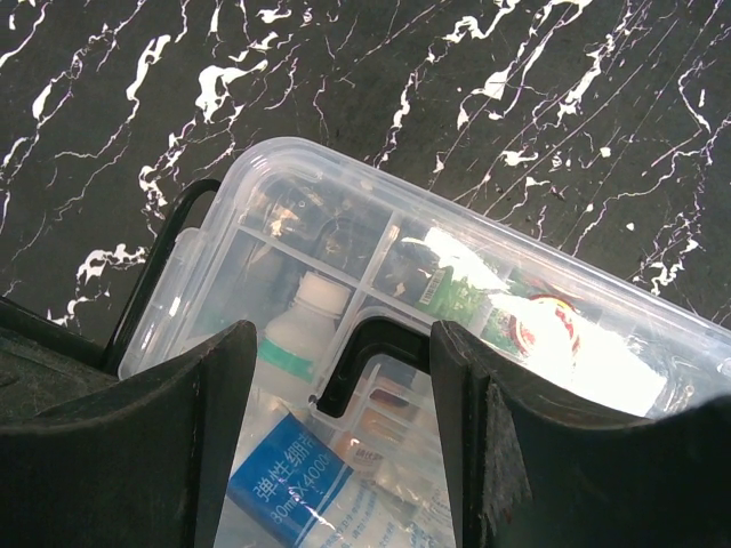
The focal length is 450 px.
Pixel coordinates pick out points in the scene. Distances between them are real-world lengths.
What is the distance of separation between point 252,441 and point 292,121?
21.3cm

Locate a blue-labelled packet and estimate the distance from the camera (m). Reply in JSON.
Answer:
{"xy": [287, 480], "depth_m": 0.157}

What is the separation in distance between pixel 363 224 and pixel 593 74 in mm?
214

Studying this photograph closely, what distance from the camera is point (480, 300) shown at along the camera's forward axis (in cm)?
16.1

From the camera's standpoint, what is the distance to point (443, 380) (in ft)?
0.41

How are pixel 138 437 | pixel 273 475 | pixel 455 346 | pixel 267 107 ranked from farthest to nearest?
pixel 267 107
pixel 273 475
pixel 455 346
pixel 138 437

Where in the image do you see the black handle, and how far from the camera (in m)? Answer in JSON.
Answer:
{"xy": [356, 356], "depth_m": 0.158}

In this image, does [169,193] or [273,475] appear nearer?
[273,475]

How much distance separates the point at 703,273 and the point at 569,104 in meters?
0.13

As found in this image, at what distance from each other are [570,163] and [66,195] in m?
0.34

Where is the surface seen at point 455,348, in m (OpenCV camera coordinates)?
(0.022, 0.018, 0.113)

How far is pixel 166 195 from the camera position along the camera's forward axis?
1.008 ft

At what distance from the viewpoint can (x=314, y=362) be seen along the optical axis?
6.39 inches

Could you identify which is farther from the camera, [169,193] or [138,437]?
[169,193]

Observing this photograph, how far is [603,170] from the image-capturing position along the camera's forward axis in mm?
275

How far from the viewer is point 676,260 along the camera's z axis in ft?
0.88

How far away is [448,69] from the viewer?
0.944ft

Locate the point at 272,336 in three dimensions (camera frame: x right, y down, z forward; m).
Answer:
(-0.035, 0.021, 0.165)

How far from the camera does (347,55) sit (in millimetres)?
296
